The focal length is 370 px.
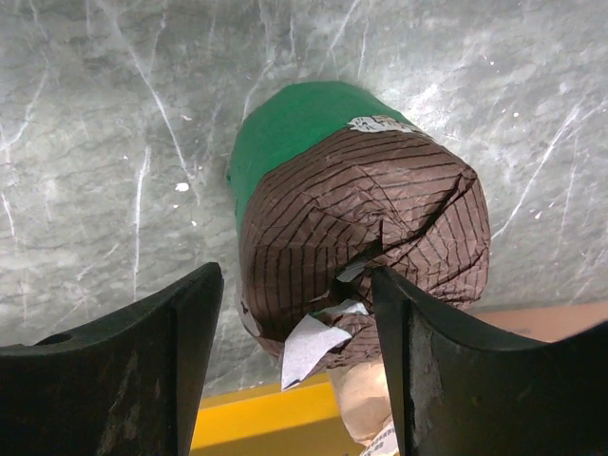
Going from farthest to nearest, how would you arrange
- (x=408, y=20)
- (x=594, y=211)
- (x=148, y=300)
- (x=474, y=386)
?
(x=594, y=211) > (x=408, y=20) > (x=148, y=300) > (x=474, y=386)

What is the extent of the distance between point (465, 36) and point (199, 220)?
207 mm

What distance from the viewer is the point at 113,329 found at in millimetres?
78

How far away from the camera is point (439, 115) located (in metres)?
0.249

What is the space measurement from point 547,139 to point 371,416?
0.761 ft

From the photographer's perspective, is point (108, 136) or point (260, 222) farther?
point (108, 136)

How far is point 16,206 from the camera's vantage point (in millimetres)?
232

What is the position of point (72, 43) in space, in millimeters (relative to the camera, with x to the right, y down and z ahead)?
(-123, -94, 191)

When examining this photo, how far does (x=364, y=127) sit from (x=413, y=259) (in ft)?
0.175

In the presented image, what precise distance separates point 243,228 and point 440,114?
0.546 ft

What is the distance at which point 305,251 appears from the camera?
132 millimetres

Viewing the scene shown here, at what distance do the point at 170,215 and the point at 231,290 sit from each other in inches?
3.21

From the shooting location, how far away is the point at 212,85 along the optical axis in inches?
8.43

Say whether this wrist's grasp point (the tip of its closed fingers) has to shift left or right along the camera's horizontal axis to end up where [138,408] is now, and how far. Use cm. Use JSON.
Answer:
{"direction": "left", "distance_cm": 3.1}

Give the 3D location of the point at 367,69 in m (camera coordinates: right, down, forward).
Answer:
(0.034, -0.094, 0.225)

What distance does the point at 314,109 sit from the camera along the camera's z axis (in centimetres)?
16.9

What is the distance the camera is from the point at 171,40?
0.198m

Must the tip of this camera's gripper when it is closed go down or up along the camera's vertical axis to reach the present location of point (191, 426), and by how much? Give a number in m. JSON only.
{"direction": "down", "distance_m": 0.042}

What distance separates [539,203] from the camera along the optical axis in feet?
1.011

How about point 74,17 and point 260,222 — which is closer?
point 260,222

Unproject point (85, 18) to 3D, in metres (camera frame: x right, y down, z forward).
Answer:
(-0.114, -0.104, 0.186)

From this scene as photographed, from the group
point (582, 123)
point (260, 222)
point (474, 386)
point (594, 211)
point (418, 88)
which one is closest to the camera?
point (474, 386)

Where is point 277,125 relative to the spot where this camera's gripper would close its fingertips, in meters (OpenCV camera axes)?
(-0.013, -0.064, 0.026)

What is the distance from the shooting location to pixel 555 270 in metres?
0.360

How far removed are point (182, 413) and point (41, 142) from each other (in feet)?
0.639

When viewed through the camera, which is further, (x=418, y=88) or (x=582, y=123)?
(x=582, y=123)

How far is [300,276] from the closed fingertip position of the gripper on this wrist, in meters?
0.013
